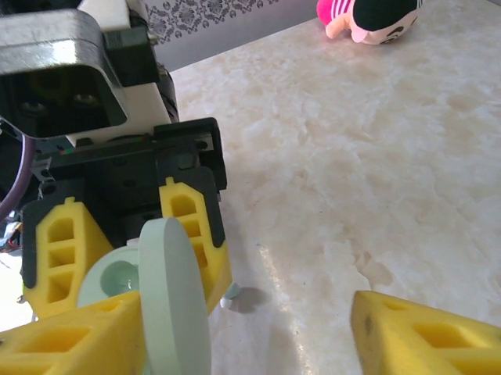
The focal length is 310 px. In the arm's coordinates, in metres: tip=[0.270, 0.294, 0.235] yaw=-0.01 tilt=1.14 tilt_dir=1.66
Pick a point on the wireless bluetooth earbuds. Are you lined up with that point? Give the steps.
Wireless bluetooth earbuds: pixel (232, 296)
Going straight down, the gripper lands: below the image
Error right in the image ≈ -0.065 m
Error up in the image ≈ 0.083 m
Image right, in the arm's axes = (cos(yaw), sin(yaw)) = (cos(-0.01), sin(-0.01)) = (1.000, -0.010)
Image up, in the arm's axes = (-sin(yaw), cos(yaw)) = (0.010, 1.000)
Move = error right × image right + error up × image up = -0.065 × (1.000, -0.010) + 0.083 × (0.010, 1.000) = (-0.064, 0.084) m
New position = tip + move = (0.270, 0.294) + (-0.064, 0.084) = (0.206, 0.378) m
Distance to move = √((-0.064)² + 0.084²) = 0.106 m
Lined up (within 0.02 m)? 0.106 ≥ 0.02, so no
